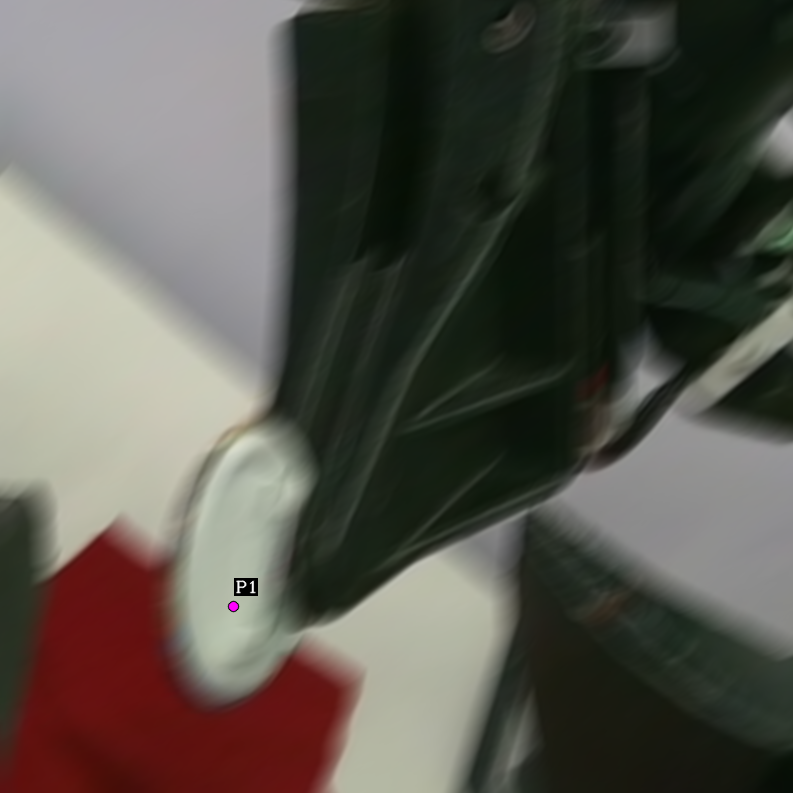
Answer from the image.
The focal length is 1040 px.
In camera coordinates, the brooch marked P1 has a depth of 155 millimeters.
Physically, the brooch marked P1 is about 42 millimeters in length.
